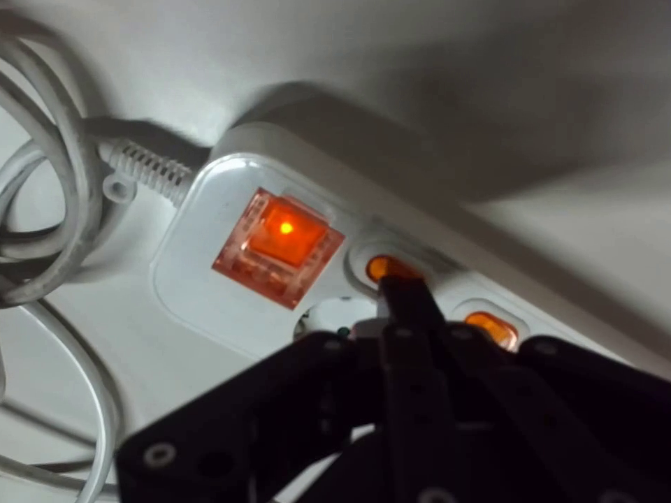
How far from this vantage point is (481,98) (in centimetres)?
18.6

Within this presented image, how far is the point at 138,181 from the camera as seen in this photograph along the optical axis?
18.4cm

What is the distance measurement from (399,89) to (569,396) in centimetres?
11.7

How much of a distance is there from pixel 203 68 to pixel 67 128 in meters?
0.051

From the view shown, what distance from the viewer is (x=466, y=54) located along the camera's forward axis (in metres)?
0.179

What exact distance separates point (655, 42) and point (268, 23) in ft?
0.426

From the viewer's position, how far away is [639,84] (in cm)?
18.3

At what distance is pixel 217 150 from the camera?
0.554 feet

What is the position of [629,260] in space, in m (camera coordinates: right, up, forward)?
(0.120, -0.004, 0.216)

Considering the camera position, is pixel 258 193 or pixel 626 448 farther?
pixel 258 193

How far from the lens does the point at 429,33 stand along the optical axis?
0.577ft

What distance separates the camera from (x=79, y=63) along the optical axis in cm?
18.0

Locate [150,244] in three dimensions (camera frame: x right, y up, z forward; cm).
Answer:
(-7.9, 0.3, 21.5)

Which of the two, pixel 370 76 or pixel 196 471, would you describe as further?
pixel 370 76

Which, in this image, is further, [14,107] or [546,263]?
[546,263]

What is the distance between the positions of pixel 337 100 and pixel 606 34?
0.302ft

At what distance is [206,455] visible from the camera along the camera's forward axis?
8.5 cm
